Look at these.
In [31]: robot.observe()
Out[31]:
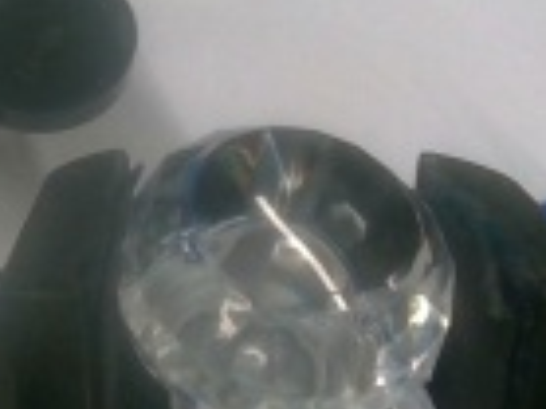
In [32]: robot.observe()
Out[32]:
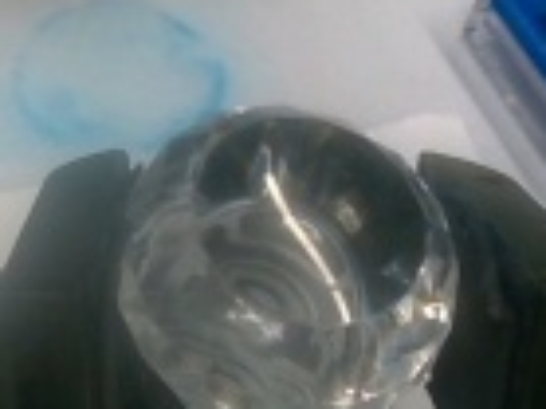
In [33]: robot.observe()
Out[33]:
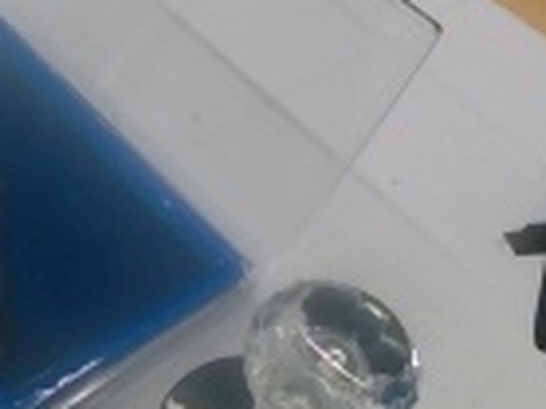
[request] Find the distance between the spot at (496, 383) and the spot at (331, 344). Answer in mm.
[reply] Best guess: 119 mm.
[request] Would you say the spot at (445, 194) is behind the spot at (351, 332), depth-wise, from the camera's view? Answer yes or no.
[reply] Yes
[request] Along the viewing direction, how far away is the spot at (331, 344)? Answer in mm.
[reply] The depth is 160 mm.
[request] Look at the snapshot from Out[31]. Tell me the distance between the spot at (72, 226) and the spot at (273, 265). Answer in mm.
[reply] I get 21 mm.
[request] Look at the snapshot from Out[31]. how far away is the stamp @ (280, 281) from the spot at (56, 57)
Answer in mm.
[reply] Straight line: 165 mm.
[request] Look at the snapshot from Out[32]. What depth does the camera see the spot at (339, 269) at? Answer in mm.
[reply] The camera is 83 mm from the spot at (339, 269).
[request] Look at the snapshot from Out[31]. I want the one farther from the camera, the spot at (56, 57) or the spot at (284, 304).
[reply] It would be the spot at (56, 57).
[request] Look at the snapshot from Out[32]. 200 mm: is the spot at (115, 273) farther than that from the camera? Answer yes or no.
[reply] No
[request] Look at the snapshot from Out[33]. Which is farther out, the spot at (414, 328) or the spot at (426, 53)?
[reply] The spot at (414, 328) sits farther back.
